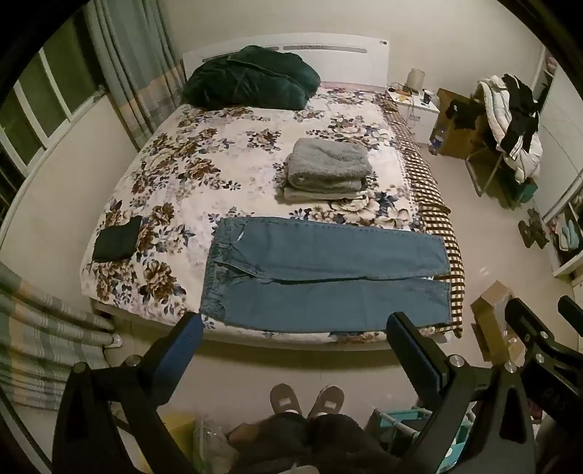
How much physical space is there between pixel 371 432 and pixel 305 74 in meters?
2.133

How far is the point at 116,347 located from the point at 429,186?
6.469 ft

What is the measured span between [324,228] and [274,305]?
309 mm

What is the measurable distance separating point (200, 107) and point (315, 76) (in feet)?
2.833

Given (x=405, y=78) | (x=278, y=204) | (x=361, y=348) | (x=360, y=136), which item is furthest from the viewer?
(x=405, y=78)

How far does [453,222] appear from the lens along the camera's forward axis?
1326mm

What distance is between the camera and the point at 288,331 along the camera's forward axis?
0.632 metres

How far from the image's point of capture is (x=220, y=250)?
752 mm

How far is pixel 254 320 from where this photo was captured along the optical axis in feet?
2.120

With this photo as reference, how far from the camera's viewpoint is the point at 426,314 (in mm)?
613

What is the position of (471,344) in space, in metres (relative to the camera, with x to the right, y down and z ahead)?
(1.068, 0.581, 0.924)

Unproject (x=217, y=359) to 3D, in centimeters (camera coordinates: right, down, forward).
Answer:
(-38.0, 56.0, 96.8)

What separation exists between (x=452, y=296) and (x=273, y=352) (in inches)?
32.05

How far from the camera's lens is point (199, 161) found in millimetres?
981

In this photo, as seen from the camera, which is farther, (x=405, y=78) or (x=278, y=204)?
(x=405, y=78)

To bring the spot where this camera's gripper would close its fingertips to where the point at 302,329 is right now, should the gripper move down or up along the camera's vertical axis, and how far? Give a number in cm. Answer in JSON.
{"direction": "down", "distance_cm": 20.7}

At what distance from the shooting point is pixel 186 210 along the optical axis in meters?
0.844

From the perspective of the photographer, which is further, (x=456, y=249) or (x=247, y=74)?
(x=247, y=74)

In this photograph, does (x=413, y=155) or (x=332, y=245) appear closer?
(x=332, y=245)

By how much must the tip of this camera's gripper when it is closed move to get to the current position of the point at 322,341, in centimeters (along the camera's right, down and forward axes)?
(8.8, 25.3, 50.5)

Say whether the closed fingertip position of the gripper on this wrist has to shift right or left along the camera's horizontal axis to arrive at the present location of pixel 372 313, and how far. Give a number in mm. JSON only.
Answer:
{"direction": "right", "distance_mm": 243}

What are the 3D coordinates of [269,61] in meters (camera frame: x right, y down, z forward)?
(-0.161, -1.262, 1.122)

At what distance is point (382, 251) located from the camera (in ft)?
2.340

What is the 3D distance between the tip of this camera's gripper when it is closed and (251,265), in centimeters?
60.4

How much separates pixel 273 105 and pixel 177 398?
5.855ft

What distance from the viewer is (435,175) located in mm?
1545

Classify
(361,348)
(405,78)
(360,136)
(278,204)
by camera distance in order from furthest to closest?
(405,78)
(360,136)
(278,204)
(361,348)
